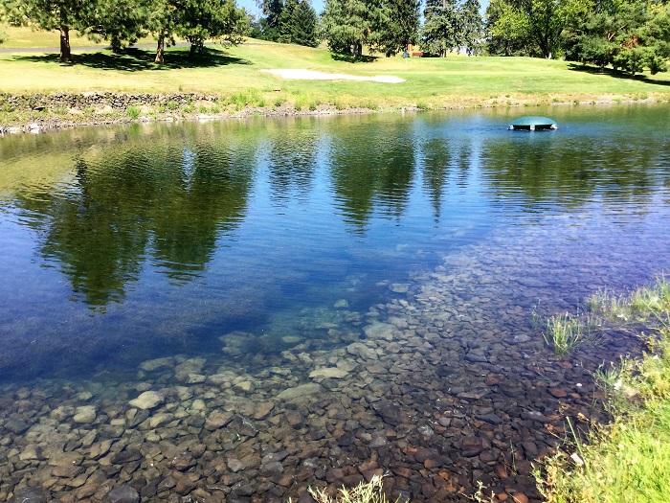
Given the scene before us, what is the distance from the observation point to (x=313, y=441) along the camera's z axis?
7910 mm

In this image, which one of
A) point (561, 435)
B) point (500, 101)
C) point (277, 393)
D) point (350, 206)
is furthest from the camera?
point (500, 101)

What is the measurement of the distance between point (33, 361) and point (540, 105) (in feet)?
264

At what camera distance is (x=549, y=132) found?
46.0 m

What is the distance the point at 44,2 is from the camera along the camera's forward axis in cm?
6869

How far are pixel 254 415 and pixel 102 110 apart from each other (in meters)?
63.0

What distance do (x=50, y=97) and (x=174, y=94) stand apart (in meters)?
15.1

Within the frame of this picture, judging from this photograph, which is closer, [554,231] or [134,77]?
[554,231]

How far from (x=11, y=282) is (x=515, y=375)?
1443 centimetres

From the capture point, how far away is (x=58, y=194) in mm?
25328

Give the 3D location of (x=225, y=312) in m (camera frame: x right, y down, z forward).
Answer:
(-2.82, 1.58, 12.44)

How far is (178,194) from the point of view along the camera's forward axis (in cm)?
2536

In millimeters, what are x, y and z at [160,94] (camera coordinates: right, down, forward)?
(-23738, -21332, 65625)

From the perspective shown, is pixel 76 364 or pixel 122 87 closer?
pixel 76 364

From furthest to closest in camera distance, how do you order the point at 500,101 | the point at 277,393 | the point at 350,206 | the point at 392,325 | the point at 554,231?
the point at 500,101, the point at 350,206, the point at 554,231, the point at 392,325, the point at 277,393

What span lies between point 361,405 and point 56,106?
6320 centimetres

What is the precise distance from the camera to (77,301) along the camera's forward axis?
43.7ft

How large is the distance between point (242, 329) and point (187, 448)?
3.98 m

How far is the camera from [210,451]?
7.79 m

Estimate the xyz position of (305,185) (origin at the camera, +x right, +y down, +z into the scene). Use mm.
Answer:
(-1659, -3752, 27438)

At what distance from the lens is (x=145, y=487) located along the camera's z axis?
714cm

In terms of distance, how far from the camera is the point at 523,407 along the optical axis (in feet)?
27.5

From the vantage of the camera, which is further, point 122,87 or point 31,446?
point 122,87
